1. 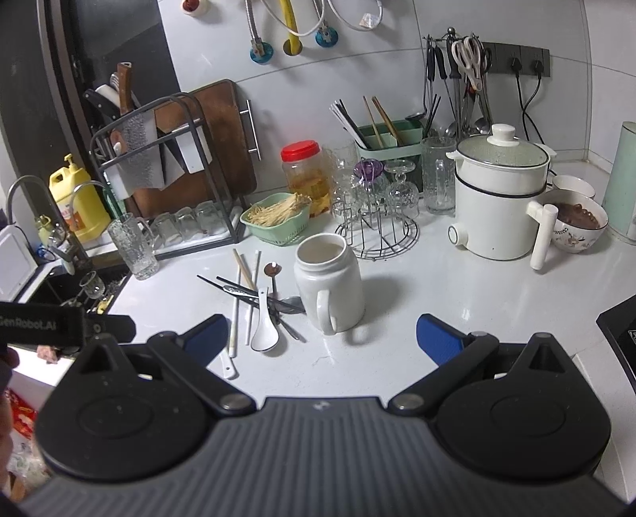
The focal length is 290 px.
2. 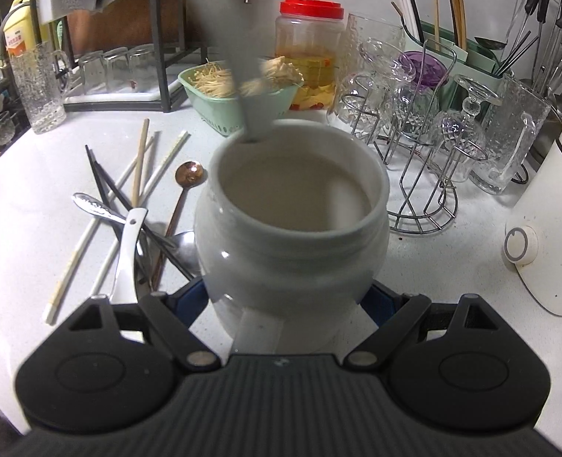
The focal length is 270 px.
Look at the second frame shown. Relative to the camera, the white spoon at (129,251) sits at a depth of 7.1 in.
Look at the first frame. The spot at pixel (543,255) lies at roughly 14.3 in from the camera.
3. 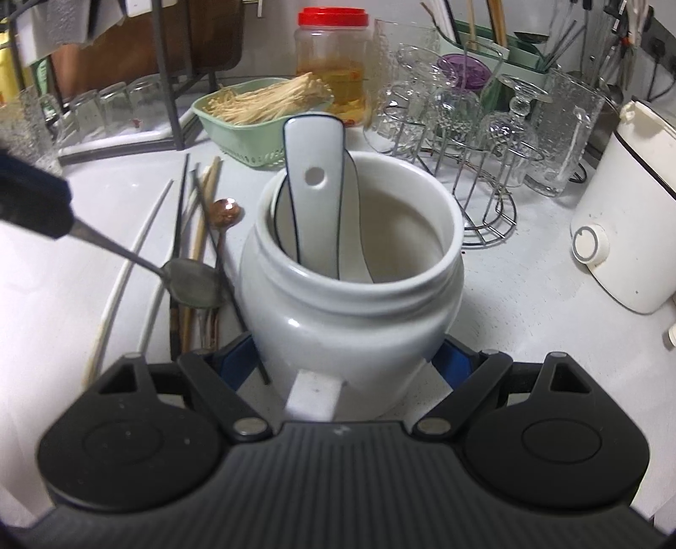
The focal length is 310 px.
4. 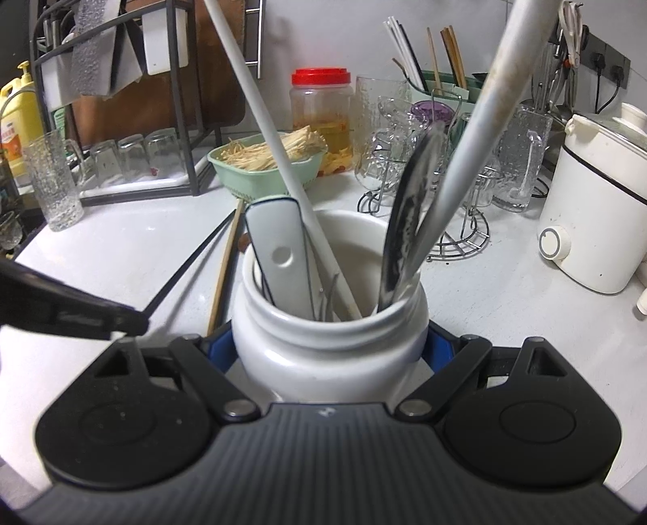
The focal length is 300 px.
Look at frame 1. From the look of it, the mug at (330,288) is 14.1 in from the camera.
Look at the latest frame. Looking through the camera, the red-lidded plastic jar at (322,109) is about 16.2 in away.
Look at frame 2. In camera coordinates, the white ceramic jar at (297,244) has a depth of 3.0 in.
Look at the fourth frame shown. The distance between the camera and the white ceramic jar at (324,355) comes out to 3.2 in.
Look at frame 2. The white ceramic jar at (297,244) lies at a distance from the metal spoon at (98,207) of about 8.6 in.
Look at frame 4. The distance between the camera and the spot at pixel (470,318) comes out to 9.3 in.
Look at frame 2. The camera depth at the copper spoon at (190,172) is 10.3 in.
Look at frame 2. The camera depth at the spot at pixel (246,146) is 3.8 in.
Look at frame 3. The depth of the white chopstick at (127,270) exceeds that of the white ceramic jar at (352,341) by 5.7 in.
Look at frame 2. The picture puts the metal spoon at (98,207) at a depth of 8.2 in.
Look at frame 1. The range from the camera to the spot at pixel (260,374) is 14.6 in.
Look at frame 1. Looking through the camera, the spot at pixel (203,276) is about 23.5 in away.
